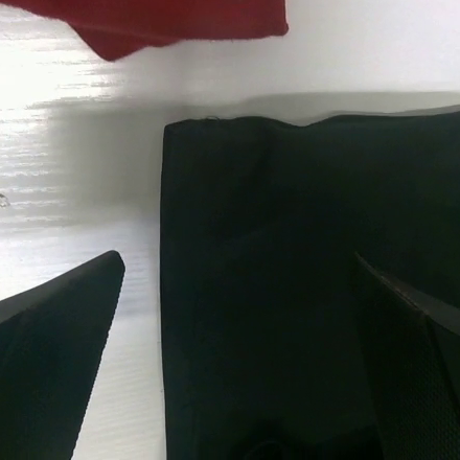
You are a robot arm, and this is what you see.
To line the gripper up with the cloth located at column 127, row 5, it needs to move 3cm left.
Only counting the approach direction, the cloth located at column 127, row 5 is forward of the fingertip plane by 4cm.
